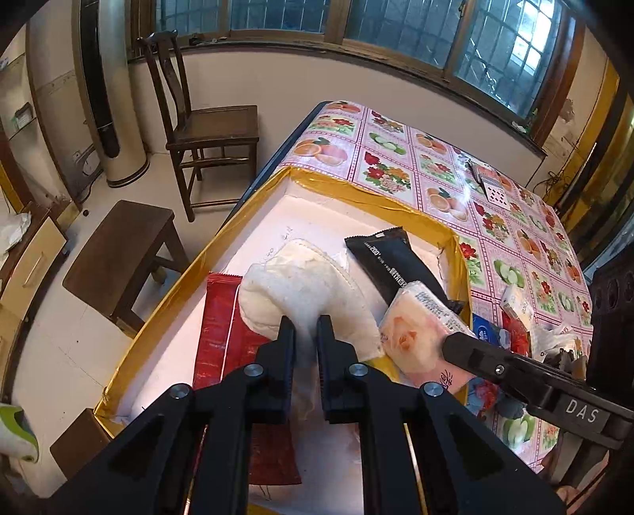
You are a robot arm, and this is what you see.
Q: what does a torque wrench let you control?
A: it lets you control how tightly a bolt or nut is turned.
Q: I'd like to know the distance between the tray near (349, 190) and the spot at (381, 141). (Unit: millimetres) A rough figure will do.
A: The distance is about 258 millimetres.
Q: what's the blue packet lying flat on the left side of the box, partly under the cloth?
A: that packet is red, not blue
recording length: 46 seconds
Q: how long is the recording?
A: the recording is 46 seconds long.
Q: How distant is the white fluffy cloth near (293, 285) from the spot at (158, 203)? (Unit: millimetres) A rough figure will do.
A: It's about 1523 millimetres.
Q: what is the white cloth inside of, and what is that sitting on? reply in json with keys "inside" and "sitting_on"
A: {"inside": "shallow box with yellow edges", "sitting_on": "table"}
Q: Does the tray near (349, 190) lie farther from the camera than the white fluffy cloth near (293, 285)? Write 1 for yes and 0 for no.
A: 1
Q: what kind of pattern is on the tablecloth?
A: fruit and flowers in pink squares
